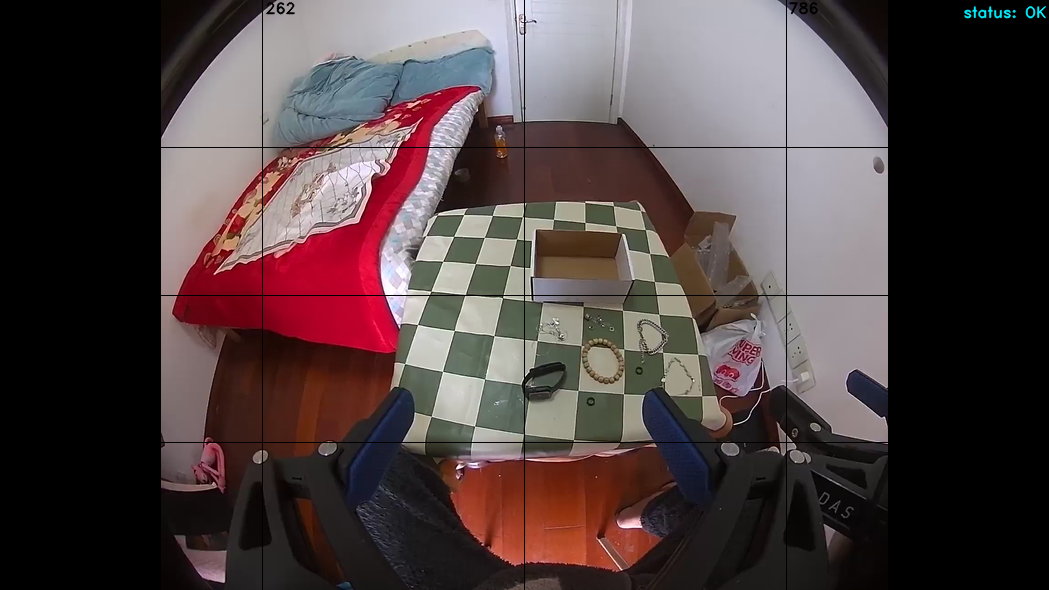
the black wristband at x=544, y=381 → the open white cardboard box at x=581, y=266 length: 10 in
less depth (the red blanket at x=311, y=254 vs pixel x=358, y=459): Pixel x=358, y=459
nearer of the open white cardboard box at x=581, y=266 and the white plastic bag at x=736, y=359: The open white cardboard box
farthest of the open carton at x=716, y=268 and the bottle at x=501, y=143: The bottle
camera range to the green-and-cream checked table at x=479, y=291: 21 in
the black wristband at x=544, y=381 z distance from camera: 17 in
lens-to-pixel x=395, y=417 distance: 3 in
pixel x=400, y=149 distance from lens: 34 in
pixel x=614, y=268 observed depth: 22 in
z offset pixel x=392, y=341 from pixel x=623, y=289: 9 in
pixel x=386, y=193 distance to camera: 27 in
